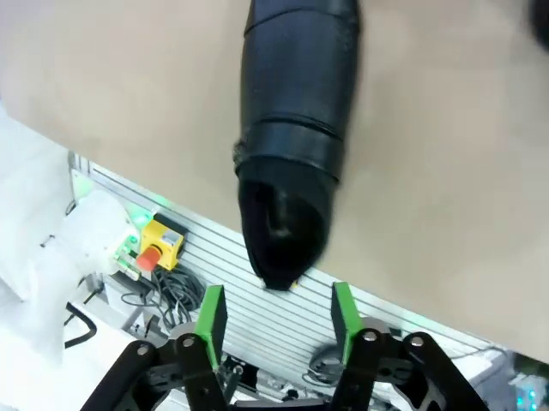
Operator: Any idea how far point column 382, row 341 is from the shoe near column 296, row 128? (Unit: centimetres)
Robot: Looks like 13.0 cm.
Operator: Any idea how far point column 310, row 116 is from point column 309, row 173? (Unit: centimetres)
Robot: Looks like 3.6 cm.
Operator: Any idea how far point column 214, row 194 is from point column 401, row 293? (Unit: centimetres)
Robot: Looks like 24.4 cm.
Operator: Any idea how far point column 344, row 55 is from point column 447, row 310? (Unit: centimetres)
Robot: Looks like 31.9 cm.
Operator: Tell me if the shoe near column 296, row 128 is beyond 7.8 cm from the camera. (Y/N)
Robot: Y.
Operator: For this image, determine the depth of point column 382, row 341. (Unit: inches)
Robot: Roughly 3.8 in from the viewpoint.
